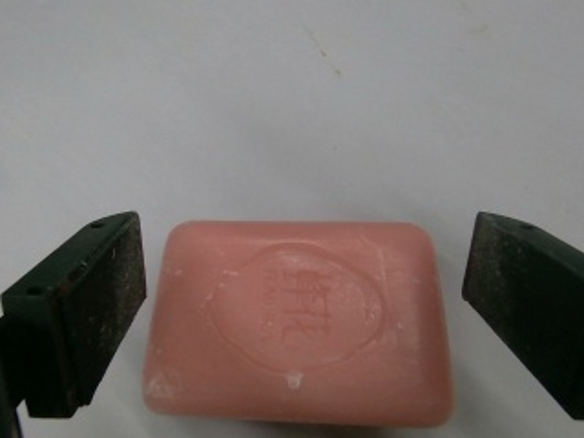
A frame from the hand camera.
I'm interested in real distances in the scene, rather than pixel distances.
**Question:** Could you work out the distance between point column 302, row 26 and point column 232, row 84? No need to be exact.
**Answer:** Somewhere around 5 centimetres.

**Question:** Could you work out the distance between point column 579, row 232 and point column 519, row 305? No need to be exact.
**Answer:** Somewhere around 8 centimetres.

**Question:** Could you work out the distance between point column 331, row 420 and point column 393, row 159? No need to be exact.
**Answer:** Somewhere around 10 centimetres.

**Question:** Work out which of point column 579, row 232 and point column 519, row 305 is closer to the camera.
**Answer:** That would be point column 519, row 305.

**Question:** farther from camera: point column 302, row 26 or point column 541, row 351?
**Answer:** point column 302, row 26

